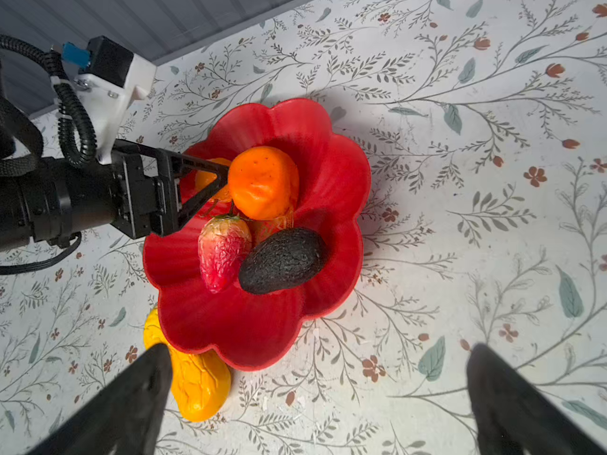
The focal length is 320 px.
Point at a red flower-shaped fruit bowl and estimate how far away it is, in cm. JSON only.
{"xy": [234, 322], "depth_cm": 30.4}
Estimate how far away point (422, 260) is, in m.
0.284
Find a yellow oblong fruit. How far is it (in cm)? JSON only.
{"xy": [202, 379], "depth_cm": 27.6}
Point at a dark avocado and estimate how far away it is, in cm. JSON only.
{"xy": [287, 259], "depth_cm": 27.8}
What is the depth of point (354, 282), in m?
0.248
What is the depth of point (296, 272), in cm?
27.7
